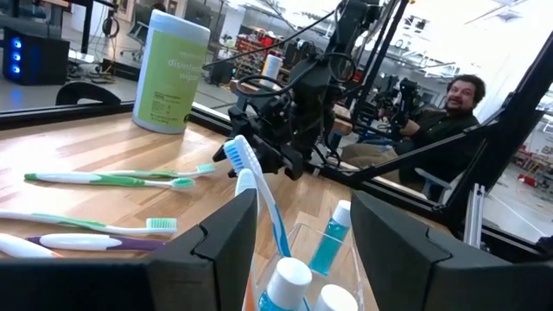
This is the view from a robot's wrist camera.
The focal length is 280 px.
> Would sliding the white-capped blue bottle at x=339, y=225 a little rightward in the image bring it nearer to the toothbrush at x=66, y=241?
no
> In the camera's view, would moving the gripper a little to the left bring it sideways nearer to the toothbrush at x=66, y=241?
yes
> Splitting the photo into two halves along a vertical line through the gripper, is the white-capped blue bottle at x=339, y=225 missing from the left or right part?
left
